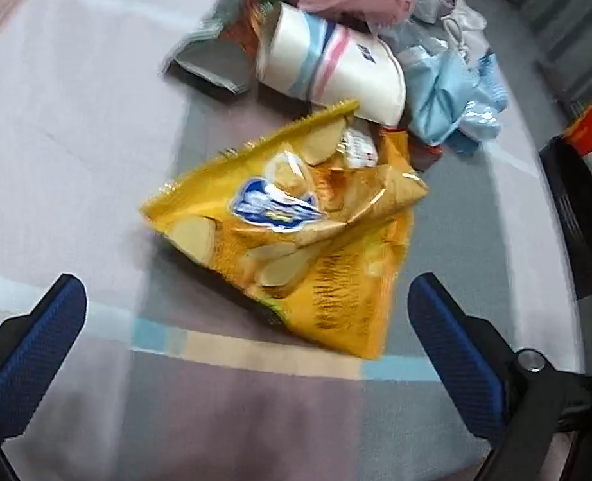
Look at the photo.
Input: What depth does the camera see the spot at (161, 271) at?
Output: 18.7 centimetres.
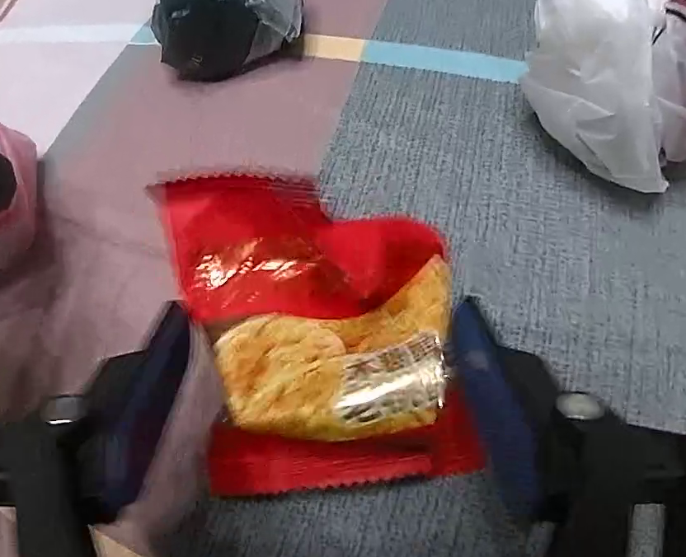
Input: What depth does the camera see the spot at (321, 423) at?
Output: 10.5 centimetres.
